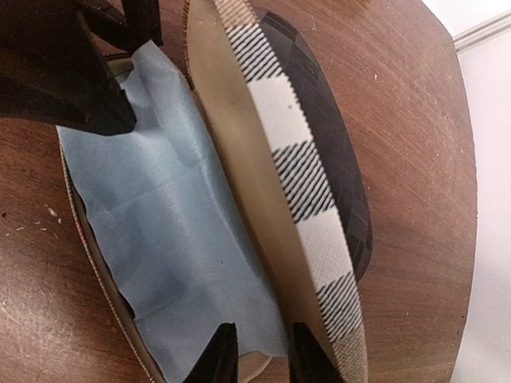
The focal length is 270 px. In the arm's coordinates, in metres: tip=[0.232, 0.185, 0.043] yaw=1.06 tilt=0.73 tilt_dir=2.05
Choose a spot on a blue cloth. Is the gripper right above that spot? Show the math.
Blue cloth: pixel (180, 255)
Where the gripper would land: (246, 322)
Offset right in the picture ≈ -0.026 m
Offset up in the picture ≈ 0.030 m
Picture right, in the arm's axes = (cos(yaw), sin(yaw)) = (cos(1.06), sin(1.06)) = (0.489, 0.872)
Picture up, in the arm's axes = (-sin(yaw), cos(yaw)) = (-0.872, 0.489)
Move = offset right × picture right + offset up × picture up = -0.026 × (0.489, 0.872) + 0.030 × (-0.872, 0.489) = (-0.039, -0.008) m
New position = tip + move = (0.232, 0.185) + (-0.039, -0.008) = (0.193, 0.177) m
Length of the move = √((-0.039)² + (-0.008)²) = 0.040 m
Lined up (within 0.02 m)? 0.040 ≥ 0.02, so no
